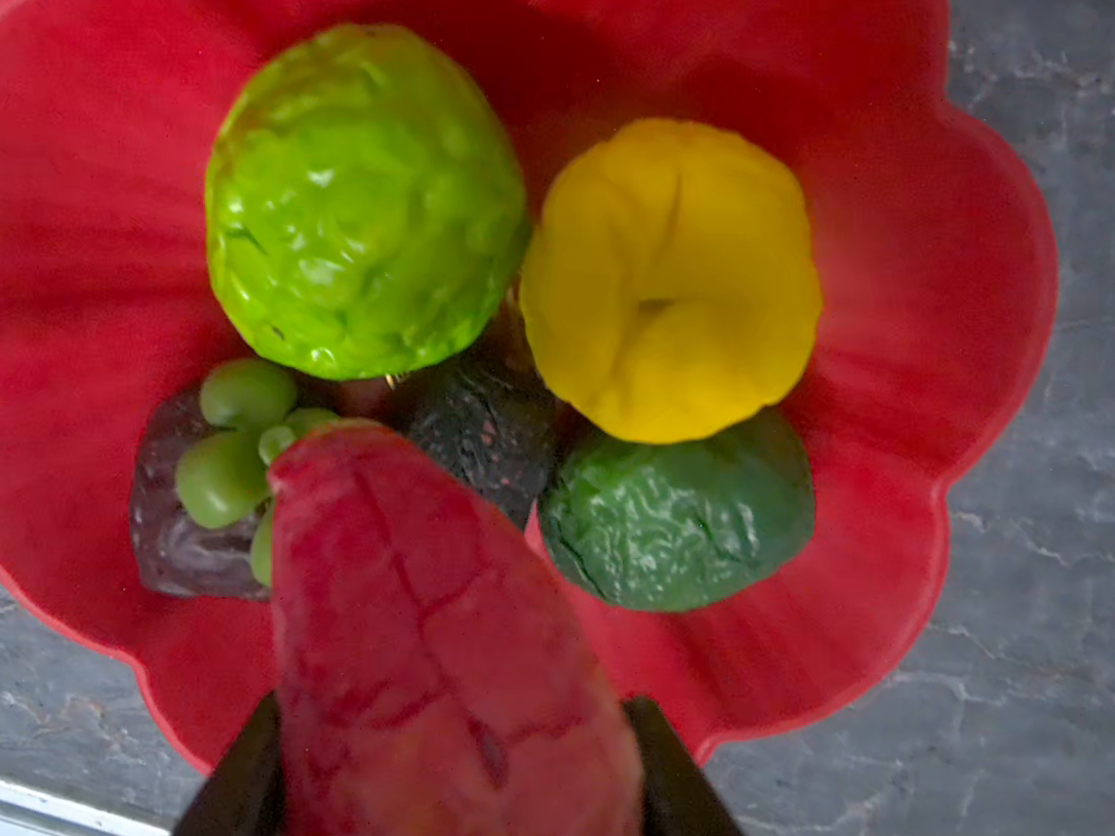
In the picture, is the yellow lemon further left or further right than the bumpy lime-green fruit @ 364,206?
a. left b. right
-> b.
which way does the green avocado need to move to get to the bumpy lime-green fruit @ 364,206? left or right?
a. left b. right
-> a.
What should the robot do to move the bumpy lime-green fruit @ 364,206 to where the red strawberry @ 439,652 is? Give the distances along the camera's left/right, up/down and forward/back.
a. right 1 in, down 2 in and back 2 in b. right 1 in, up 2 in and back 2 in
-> a.
